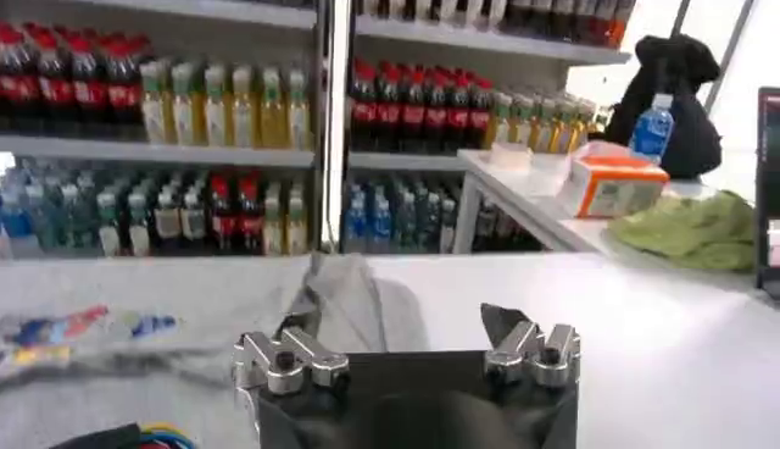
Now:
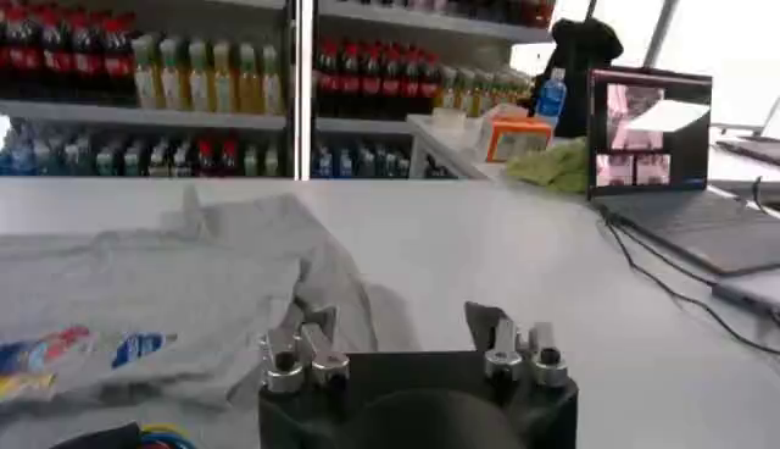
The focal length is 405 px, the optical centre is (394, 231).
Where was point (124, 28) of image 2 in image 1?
[134, 52]
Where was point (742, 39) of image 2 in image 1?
out of view
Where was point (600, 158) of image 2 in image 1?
[772, 225]
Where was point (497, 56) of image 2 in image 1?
[554, 80]
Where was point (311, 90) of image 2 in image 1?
[344, 121]
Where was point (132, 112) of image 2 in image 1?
[138, 148]
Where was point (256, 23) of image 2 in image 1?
[282, 45]
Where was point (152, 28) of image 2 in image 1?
[166, 52]
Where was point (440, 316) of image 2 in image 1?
out of view
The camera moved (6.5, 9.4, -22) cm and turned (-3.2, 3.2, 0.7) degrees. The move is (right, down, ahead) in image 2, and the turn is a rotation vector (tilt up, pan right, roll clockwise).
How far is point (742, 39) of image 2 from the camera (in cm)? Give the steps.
Same point in image 1: out of view, so can't triangulate
Depth by eye ~ 233.2 cm
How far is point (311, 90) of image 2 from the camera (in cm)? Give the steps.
Same point in image 1: (344, 121)
Lens distortion: small
With the camera's turn undone = (344, 121) rotated by (3.2, -3.2, -0.7) degrees = (318, 96)
Disparity in x = 318 - 311 = 7 px, too small to triangulate
Depth by eye ~ 125.7 cm
